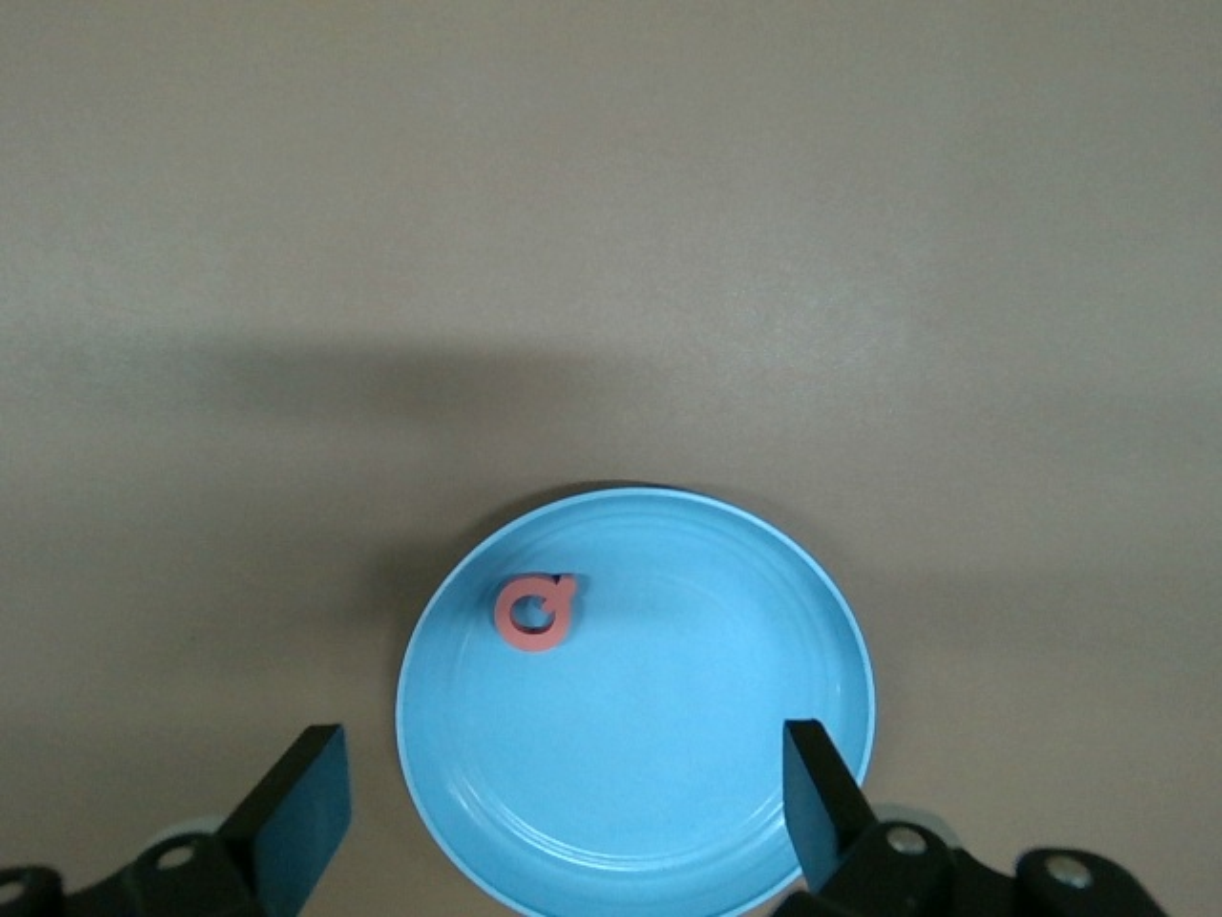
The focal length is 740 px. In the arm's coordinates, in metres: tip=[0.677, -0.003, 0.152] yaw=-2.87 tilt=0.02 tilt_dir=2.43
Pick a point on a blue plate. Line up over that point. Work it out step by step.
Blue plate: at (596, 774)
Where the gripper would land: (582, 559)
Gap right in the image ≈ 0.004 m
Gap up in the image ≈ -0.098 m
Image right, in the arm's axes = (cos(yaw), sin(yaw)) = (cos(-2.87), sin(-2.87)) = (-0.963, -0.268)
Image up, in the arm's axes = (-sin(yaw), cos(yaw)) = (0.268, -0.963)
Move = gap right × image right + gap up × image up = 0.004 × (-0.963, -0.268) + (-0.098) × (0.268, -0.963) = (-0.030, 0.093) m
Goal = tip + move = (0.677, -0.003) + (-0.030, 0.093) = (0.647, 0.090) m
Length of the move = √((-0.030)² + 0.093²) = 0.098 m
Lined up before the move (within 0.02 m)? 0.098 ≥ 0.02, so no
